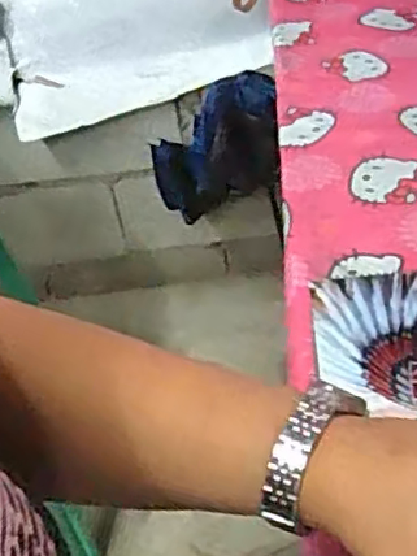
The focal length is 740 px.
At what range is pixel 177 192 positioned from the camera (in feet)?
4.766

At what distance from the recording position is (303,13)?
104.6cm

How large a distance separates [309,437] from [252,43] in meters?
1.061

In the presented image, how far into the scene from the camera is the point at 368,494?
0.305 m

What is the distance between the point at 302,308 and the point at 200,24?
0.782 metres

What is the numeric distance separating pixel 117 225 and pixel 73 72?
1.231 feet

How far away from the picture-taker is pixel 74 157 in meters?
1.448

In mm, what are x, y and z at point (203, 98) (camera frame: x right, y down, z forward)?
(-11, -338, 1357)

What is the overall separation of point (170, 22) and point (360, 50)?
0.460m

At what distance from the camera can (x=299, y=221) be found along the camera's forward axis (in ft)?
2.364

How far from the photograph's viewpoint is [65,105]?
1338 mm

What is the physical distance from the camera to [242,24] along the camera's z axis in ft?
4.135

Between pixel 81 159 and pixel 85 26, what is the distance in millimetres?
277

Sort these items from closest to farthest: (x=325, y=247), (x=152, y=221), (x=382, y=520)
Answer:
(x=382, y=520)
(x=325, y=247)
(x=152, y=221)

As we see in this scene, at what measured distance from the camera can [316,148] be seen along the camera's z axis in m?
0.795

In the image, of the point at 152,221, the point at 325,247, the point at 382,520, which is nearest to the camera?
the point at 382,520

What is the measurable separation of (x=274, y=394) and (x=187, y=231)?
1.251 meters

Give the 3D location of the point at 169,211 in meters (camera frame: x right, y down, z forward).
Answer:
(-0.081, -0.143, 1.547)

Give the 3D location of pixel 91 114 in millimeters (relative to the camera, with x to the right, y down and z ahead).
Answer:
(-215, -300, 1344)

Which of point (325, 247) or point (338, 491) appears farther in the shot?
point (325, 247)

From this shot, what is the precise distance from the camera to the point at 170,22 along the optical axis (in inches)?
50.24
